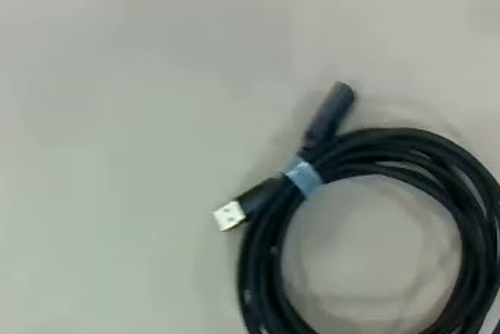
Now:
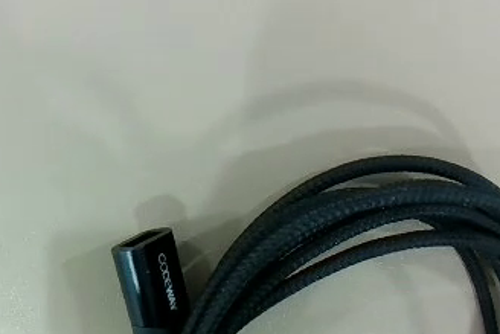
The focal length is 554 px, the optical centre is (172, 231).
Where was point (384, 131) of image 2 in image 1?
[430, 78]
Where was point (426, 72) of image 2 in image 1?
[458, 58]
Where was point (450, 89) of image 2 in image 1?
[470, 70]
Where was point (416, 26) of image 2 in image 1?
[459, 35]
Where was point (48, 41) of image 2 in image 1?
out of view
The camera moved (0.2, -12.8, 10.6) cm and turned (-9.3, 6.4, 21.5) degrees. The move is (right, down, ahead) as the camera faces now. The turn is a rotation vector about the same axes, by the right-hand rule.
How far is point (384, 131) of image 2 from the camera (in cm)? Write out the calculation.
Match in image 1: (430, 78)
Lens distortion: too large to triangulate
Estimated depth ≈ 13.9 cm
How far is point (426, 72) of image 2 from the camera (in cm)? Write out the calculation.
Match in image 1: (458, 58)
Lens distortion: too large to triangulate
Estimated depth ≈ 13.4 cm
